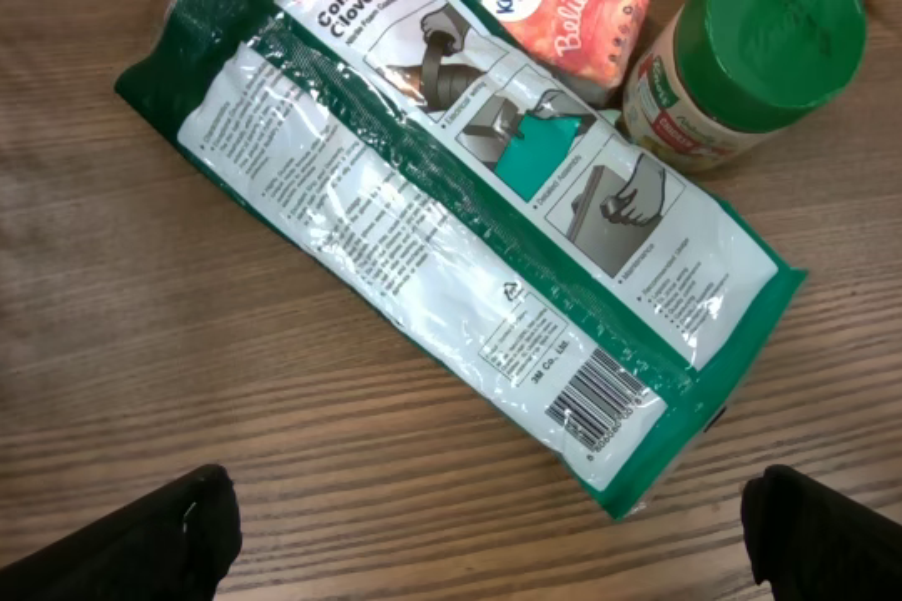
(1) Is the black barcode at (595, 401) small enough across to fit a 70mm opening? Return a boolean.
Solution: true
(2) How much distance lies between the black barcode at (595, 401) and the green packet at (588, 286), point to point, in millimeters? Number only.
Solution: 49
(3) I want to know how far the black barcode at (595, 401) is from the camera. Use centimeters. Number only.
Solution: 23.1
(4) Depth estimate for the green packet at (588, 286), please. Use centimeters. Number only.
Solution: 22.5
